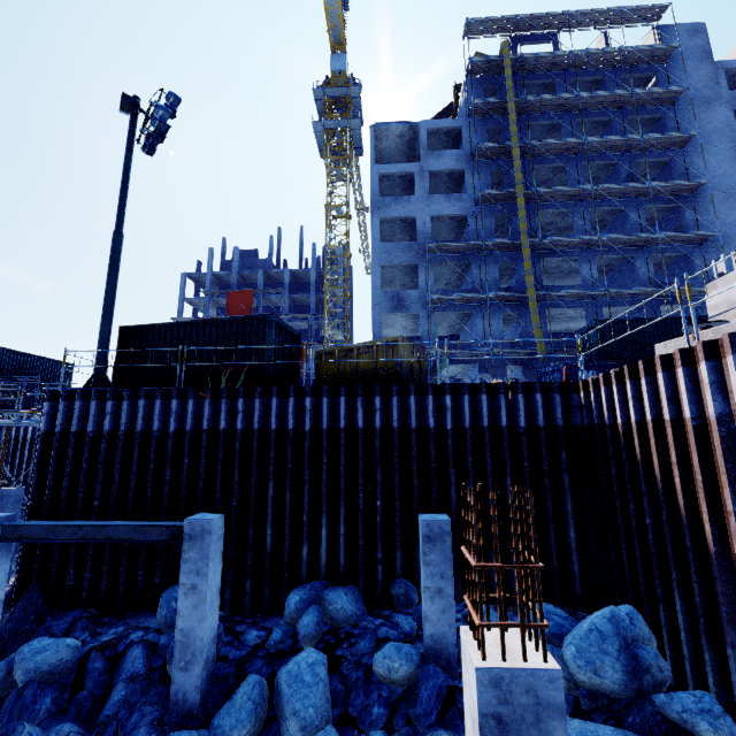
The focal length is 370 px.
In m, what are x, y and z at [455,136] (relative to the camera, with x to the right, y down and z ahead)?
(7.63, -20.10, 31.92)

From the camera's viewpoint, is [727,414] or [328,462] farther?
[328,462]

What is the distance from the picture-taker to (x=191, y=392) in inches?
429

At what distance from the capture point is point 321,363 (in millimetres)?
13500

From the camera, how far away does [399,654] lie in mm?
7047

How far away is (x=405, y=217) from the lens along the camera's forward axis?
2927 centimetres

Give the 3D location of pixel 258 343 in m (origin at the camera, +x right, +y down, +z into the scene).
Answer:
(-3.65, -0.82, 12.23)

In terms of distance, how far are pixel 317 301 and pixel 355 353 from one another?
4597 cm

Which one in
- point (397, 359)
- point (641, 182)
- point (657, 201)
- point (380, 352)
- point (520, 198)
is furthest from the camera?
point (641, 182)

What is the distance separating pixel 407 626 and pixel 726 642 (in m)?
5.49

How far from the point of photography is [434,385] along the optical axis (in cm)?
1056

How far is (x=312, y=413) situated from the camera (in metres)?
10.6

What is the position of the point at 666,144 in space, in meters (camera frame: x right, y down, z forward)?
(22.74, -17.05, 28.05)

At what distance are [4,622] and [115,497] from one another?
4.03 meters

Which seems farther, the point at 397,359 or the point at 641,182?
the point at 641,182

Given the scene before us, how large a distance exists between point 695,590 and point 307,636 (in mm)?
7529

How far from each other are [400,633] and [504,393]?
20.8 ft

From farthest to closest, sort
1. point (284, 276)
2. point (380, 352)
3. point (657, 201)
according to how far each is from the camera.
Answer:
point (284, 276)
point (657, 201)
point (380, 352)

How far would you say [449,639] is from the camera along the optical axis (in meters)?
7.10

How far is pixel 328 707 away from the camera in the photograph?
669cm

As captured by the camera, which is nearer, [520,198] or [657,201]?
[520,198]

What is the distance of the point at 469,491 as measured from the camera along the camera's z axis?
10.1 ft

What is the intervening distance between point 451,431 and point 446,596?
13.4ft
